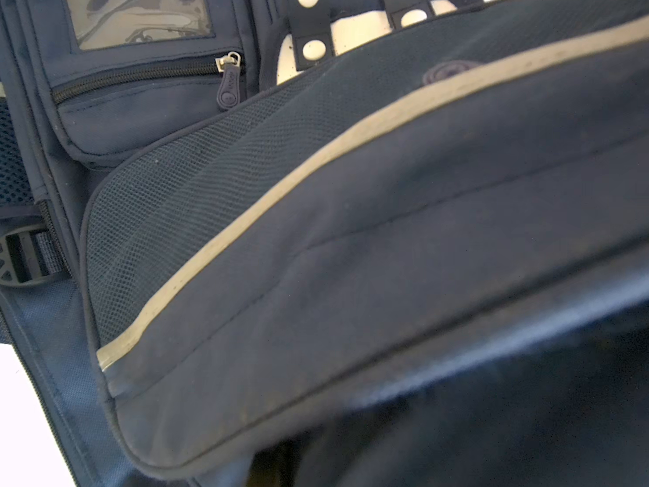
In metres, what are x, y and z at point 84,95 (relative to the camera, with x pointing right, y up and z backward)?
(-0.129, 0.074, -0.148)

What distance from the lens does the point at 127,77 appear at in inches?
5.83

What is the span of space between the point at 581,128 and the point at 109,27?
21.5cm

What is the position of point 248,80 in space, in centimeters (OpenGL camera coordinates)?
(-4.3, 8.5, -16.2)

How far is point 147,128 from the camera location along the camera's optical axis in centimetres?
14.4

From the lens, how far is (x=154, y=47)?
151 mm

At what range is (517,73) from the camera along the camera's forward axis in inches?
2.86

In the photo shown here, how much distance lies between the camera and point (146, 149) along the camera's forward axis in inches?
5.09

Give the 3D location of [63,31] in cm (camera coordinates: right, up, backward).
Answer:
(-14.7, 11.1, -15.4)

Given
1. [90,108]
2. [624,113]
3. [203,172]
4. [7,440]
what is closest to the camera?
[624,113]

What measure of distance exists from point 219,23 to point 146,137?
7.3cm

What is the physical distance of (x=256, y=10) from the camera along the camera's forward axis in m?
0.164

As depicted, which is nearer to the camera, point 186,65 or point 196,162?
point 196,162

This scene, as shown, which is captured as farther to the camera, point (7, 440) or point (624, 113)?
point (7, 440)

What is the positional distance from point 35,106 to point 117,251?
0.372 feet

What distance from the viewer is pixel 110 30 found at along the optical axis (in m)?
0.155

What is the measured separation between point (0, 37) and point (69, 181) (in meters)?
0.085

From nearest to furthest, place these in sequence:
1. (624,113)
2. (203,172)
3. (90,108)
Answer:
(624,113) < (203,172) < (90,108)

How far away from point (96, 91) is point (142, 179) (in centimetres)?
6.7

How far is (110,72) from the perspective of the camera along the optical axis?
0.486 feet

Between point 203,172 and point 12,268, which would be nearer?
point 203,172

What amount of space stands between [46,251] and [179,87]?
0.413 ft

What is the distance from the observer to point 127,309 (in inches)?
4.13
